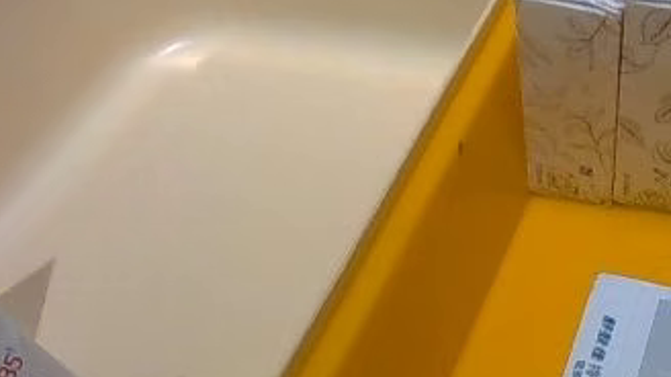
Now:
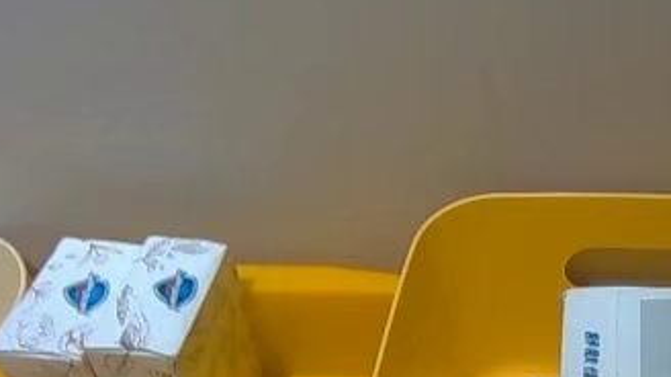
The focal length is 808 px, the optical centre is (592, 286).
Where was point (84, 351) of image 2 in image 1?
[624, 3]
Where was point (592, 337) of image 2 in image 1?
moved
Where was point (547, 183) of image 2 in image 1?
out of view
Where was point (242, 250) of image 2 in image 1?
out of view
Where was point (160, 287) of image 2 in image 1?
out of view
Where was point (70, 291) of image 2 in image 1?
out of view
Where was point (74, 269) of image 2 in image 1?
out of view
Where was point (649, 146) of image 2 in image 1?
out of view
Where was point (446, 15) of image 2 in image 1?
out of view
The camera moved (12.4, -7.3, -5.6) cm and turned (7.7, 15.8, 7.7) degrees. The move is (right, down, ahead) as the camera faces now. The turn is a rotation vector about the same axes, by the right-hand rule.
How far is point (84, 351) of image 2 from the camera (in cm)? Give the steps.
Match in image 1: (624, 3)
Lens distortion: small
Without the rotation = (624, 3) rotated by (-7.7, -15.8, -7.7) degrees = (369, 127)
Parallax in x = 369 - 84 = 285 px
Pixels from centre = 369 - 592 = -223 px
Depth = (focal length * move right - pixels from centre * move ahead) / parallax = (808 * 12.4 - (-223) * (-5.6)) / 285 = (10019.2 - 1248.8) / 285 = 8770.4 / 285 = 30.8 cm
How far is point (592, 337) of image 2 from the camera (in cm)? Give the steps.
Match in image 1: it moved, so can't triangulate
Depth by eye: about 16.1 cm
